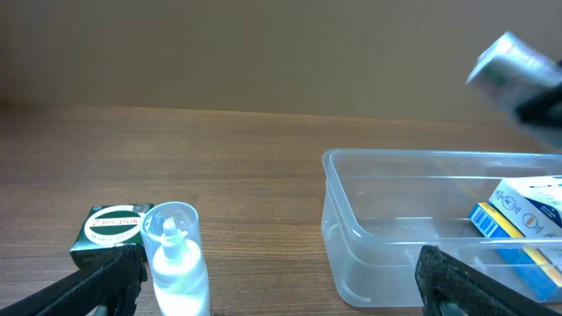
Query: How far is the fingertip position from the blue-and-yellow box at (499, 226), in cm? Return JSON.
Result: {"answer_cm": 34.1}
